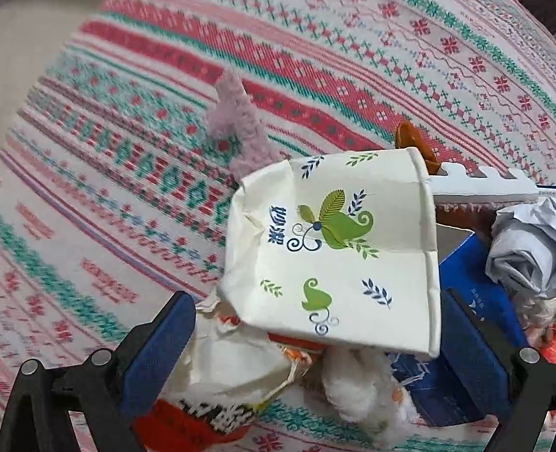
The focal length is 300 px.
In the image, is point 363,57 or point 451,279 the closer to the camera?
point 451,279

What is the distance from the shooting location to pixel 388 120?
6.63 inches

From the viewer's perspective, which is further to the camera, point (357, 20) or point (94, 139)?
point (357, 20)

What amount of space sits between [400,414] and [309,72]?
0.208 meters

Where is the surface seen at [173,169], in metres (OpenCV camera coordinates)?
(-0.058, -0.031, 0.157)

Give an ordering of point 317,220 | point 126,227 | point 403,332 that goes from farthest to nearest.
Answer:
point 126,227 > point 317,220 > point 403,332

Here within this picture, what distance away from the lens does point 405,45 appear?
17.5 cm

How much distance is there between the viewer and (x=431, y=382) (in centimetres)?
13.3

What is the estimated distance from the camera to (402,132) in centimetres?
14.6

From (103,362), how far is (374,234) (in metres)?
0.098

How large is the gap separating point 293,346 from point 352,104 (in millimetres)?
141

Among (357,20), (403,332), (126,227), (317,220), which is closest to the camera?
(403,332)

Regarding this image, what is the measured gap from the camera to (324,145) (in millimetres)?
164

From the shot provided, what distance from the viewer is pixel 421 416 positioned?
0.152 m

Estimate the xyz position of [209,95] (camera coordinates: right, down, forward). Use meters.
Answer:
(-0.042, -0.076, 0.162)

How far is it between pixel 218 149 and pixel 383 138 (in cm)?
9.8

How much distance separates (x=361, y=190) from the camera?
0.106 meters

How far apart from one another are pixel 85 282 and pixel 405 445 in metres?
0.228

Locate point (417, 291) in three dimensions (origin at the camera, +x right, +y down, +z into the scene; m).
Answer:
(0.046, 0.022, 0.091)

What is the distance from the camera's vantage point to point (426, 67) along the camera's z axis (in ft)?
0.574

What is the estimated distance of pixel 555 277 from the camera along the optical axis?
3.94 inches

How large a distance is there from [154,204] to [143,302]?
54 millimetres

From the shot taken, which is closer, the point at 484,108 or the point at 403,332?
the point at 403,332
